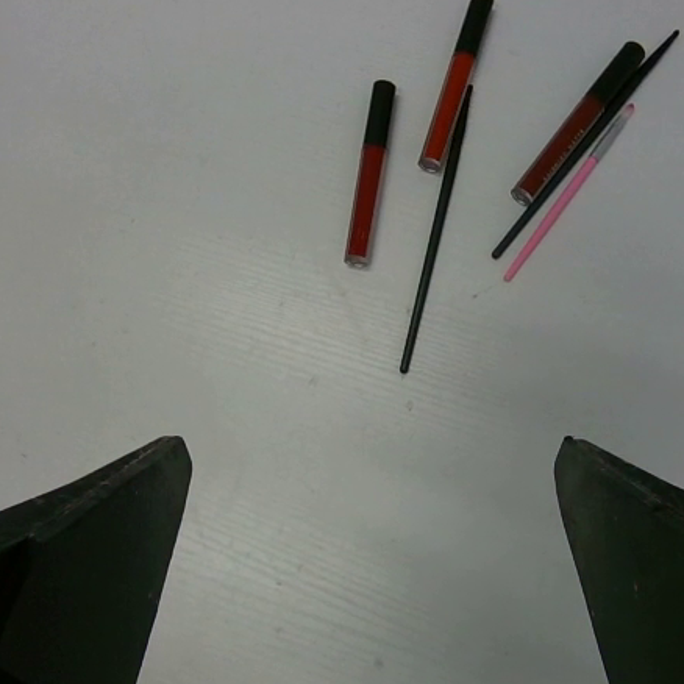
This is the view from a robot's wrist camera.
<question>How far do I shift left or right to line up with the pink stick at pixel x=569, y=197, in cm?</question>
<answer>10.5 cm to the right</answer>
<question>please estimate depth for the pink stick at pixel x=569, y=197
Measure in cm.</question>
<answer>about 32.4 cm</answer>
